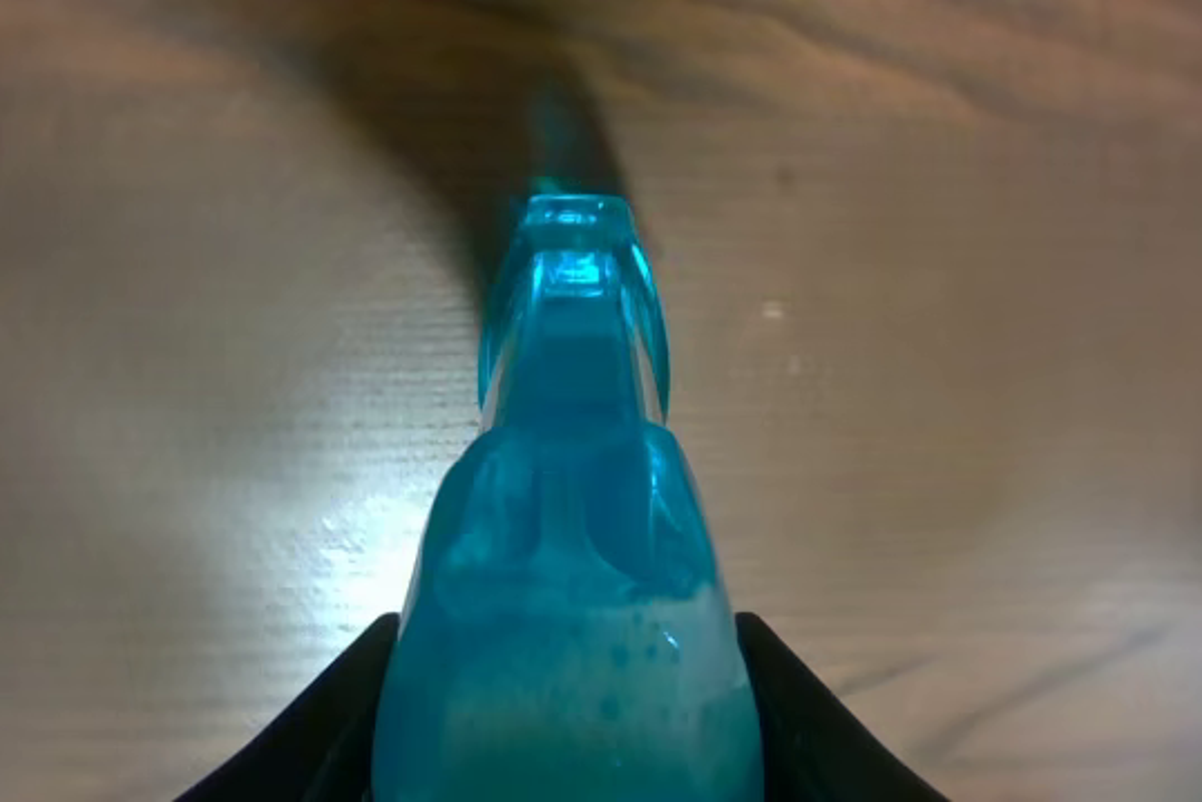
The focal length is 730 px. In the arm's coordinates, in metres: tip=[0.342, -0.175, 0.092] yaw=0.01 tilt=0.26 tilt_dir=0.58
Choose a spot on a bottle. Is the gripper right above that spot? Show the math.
Bottle: pixel (568, 693)
Where the gripper would land: (461, 412)
Offset right in the image ≈ -0.004 m
Offset up in the image ≈ 0.017 m, after correcting for the viewing angle (in raw pixels, the point is below the landing spot)
Image right, in the arm's axes = (cos(yaw), sin(yaw)) = (cos(0.01), sin(0.01)) = (1.000, 0.010)
Image up, in the arm's axes = (-sin(yaw), cos(yaw)) = (-0.010, 1.000)
Move = offset right × image right + offset up × image up = -0.004 × (1.000, 0.010) + 0.017 × (-0.010, 1.000) = (-0.004, 0.017) m
Goal = tip + move = (0.342, -0.175) + (-0.004, 0.017) = (0.338, -0.158) m
Length of the move = √((-0.004)² + 0.017²) = 0.017 m
Lined up (within 0.02 m)? 0.017 < 0.02, so yes
